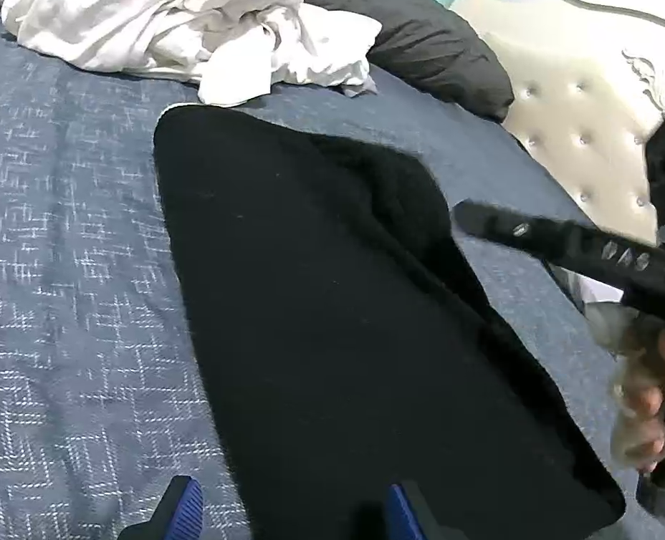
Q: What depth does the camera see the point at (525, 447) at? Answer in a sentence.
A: That's 8.2 inches.
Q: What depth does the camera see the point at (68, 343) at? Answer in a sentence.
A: That's 6.0 inches.
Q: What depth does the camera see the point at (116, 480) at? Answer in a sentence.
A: That's 5.2 inches.
